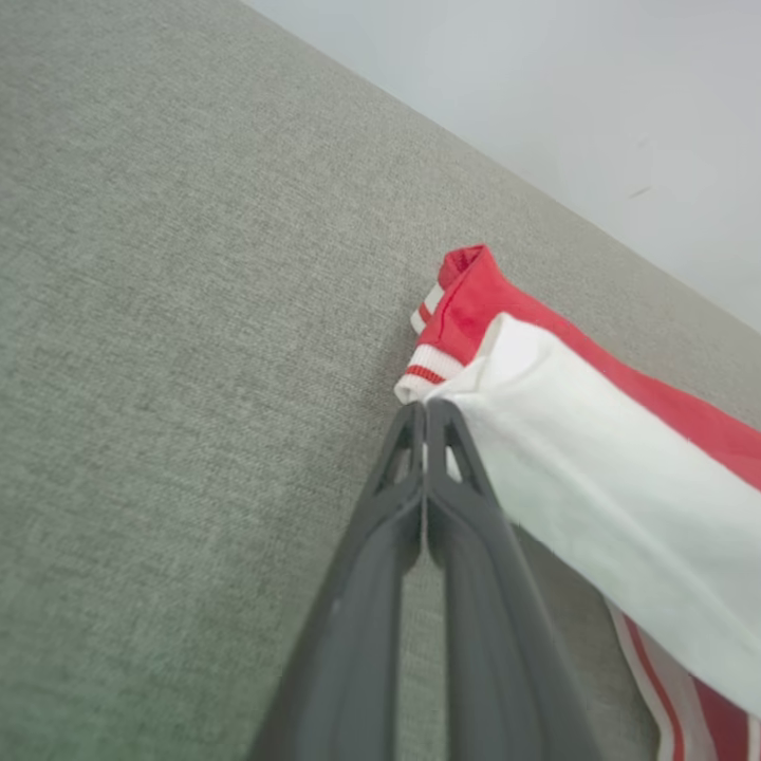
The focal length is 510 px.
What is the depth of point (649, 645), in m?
0.151
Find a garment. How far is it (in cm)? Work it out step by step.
Pixel: (748, 590)
Endpoints: (606, 595), (706, 456)
Size in the image = sqrt((706 - 606)**2 + (595 - 456)**2) = 171 px
Real size ~ 4.2 cm
Distance from the camera = focal length * real size / size in the image = 510 * 4.2 / 171 = 12.5 cm
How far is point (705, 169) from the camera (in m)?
0.495
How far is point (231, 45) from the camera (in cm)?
24.3
